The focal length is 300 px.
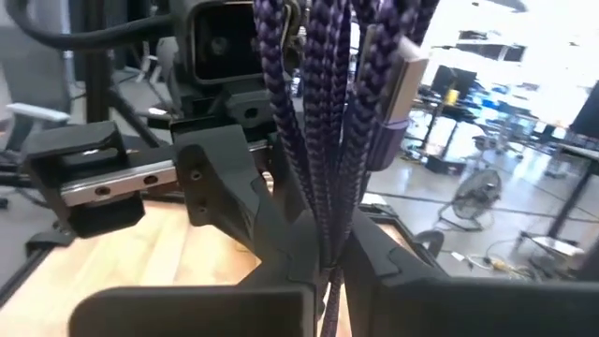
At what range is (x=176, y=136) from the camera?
0.466ft

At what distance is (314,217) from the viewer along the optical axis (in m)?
0.092

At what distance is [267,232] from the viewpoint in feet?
0.404

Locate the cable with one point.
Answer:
[314, 112]

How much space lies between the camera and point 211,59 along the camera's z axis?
0.147 metres

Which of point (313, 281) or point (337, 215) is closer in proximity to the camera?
point (313, 281)

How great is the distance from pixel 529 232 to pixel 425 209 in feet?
3.175

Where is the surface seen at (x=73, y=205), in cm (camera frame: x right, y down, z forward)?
(-10.1, 1.6, 13.7)

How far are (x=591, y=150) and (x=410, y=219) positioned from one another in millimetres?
1507

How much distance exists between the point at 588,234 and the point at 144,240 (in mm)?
4102

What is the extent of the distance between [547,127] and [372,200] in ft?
16.194

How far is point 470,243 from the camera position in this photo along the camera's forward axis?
2.770 metres

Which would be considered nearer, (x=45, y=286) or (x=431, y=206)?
(x=45, y=286)

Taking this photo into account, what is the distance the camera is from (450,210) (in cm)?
338.7

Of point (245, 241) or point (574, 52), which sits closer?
point (245, 241)

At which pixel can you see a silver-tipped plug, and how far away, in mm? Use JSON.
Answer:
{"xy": [401, 79], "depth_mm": 64}

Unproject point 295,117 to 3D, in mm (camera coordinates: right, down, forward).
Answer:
(0, -13, 77)

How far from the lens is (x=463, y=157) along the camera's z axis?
15.744 feet

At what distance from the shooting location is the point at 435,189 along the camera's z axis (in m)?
3.938
